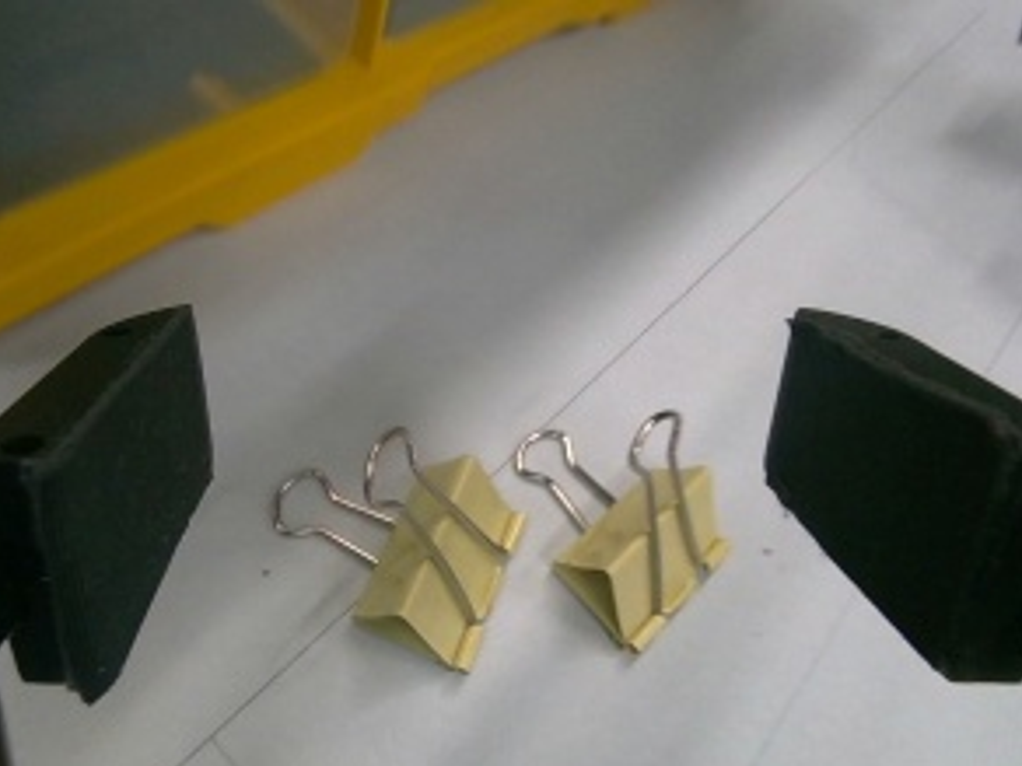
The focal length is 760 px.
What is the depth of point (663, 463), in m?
0.212
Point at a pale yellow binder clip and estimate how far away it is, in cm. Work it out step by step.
Position in the image: (645, 557)
Endpoints: (569, 549), (713, 493)
Size in the image = √((713 − 569)² + (549 − 493)²) = 155 px
True size ≈ 3.9 cm
Depth = focal length × true size ÷ size in the image = 760 × 3.9 ÷ 155 = 19.1 cm
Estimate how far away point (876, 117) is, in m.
0.322
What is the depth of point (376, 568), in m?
0.173
